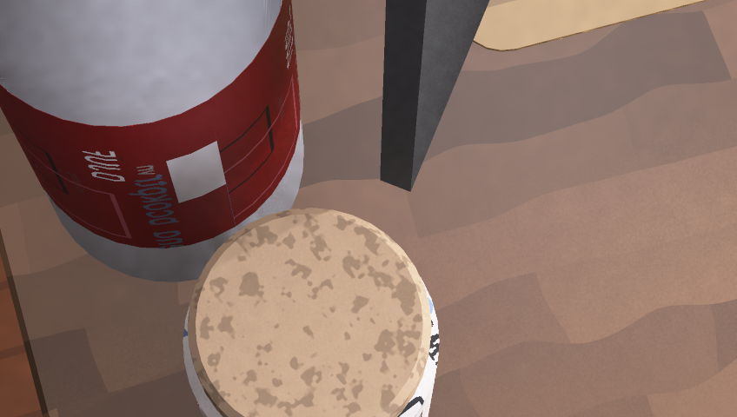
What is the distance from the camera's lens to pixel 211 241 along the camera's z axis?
586 mm

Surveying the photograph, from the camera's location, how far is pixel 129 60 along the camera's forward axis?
1.441 feet

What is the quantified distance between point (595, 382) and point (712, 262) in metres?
0.049

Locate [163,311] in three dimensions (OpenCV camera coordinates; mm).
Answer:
(-59, 29, 619)

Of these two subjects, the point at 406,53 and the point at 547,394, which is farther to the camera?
the point at 547,394

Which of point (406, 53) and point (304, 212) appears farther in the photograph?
point (304, 212)

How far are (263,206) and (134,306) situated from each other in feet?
0.186

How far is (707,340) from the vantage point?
0.617 m

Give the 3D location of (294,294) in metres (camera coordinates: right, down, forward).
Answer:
(-0.017, 0.020, 0.497)

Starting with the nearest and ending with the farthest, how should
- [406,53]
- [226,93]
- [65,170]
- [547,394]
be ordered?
1. [406,53]
2. [226,93]
3. [65,170]
4. [547,394]

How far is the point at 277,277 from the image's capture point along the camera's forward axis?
0.498 meters

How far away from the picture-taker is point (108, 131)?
48.0cm

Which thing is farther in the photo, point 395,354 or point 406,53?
point 395,354

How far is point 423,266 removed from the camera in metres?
0.622

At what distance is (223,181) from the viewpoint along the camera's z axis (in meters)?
0.540

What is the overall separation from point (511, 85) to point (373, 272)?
0.153 m

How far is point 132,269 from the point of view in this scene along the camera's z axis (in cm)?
61.2

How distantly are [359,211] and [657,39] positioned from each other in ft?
0.338

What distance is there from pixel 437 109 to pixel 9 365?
87.7 centimetres

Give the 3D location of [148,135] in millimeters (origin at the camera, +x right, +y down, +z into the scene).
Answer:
(-49, -16, 485)

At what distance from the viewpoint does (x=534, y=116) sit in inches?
24.97

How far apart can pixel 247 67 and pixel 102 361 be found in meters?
0.162

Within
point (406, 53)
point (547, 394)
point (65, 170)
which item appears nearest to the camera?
point (406, 53)
